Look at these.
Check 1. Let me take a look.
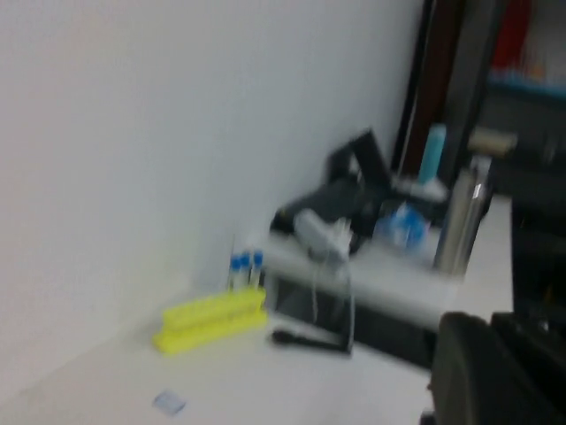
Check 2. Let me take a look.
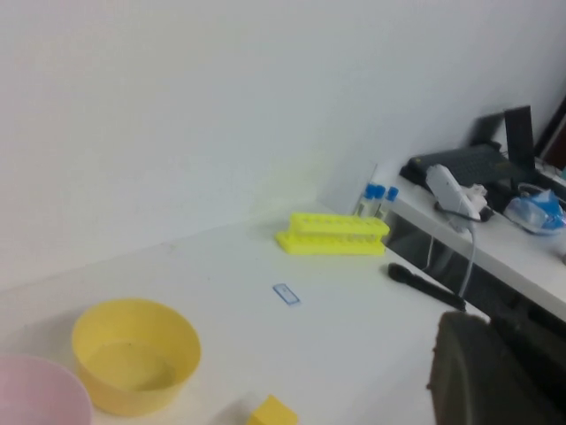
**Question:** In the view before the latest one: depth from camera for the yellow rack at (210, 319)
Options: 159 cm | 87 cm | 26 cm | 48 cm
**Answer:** 87 cm

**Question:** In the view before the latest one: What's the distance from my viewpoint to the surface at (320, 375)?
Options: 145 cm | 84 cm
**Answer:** 84 cm

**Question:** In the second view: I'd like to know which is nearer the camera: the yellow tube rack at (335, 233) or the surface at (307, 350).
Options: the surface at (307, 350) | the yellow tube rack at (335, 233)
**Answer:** the surface at (307, 350)

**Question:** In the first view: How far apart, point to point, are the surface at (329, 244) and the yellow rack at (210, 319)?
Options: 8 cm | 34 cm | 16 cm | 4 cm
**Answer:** 34 cm

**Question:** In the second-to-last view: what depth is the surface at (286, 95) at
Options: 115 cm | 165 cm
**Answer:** 115 cm

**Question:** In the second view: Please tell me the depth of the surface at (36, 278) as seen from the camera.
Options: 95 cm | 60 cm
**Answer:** 60 cm

